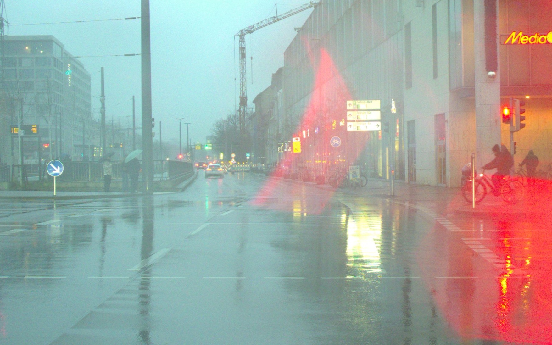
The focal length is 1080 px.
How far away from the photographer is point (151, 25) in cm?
4564

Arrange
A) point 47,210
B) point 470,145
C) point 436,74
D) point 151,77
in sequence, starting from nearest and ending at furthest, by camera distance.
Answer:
point 47,210 < point 151,77 < point 470,145 < point 436,74

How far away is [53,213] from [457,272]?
67.3 ft

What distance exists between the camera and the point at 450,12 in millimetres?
52460

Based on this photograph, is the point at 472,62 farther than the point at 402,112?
No

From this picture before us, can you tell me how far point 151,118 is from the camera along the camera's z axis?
4548cm

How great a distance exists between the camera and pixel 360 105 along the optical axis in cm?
5677

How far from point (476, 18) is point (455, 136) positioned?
30.9 ft

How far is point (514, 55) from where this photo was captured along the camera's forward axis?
48419 mm

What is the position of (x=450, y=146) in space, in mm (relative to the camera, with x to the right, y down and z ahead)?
(9109, -1365, 56370)

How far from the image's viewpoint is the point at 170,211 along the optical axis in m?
52.7

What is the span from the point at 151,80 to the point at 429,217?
1821cm

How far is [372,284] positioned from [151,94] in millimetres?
17780

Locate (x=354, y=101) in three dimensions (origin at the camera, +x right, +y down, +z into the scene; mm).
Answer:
(4537, -4039, 61969)

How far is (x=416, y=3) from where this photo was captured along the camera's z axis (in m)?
61.0

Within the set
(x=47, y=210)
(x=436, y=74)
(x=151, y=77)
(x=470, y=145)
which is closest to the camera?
(x=47, y=210)

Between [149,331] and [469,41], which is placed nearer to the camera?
[149,331]

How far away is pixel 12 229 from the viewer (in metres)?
39.0

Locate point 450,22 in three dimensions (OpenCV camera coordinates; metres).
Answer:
(8.48, -7.24, 52.49)

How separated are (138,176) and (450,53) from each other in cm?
1640

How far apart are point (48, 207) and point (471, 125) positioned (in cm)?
2136

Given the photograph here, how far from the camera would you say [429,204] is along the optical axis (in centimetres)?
5646

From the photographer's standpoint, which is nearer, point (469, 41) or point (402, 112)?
point (469, 41)
